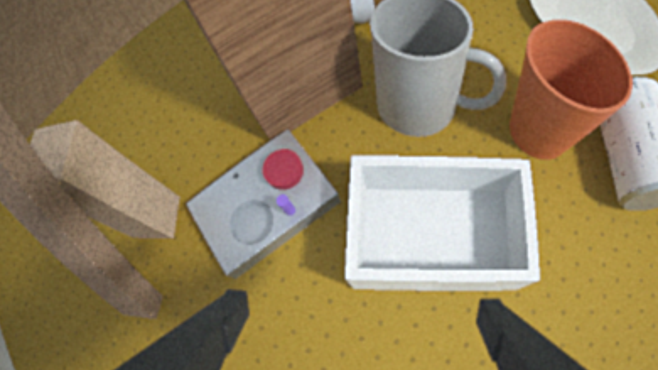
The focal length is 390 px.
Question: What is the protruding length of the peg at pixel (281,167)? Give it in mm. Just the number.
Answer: 10

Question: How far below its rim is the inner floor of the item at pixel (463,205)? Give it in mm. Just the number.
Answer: 50

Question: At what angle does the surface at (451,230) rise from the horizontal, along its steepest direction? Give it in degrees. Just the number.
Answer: 0

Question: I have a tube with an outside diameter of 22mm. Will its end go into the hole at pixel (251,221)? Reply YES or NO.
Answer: YES

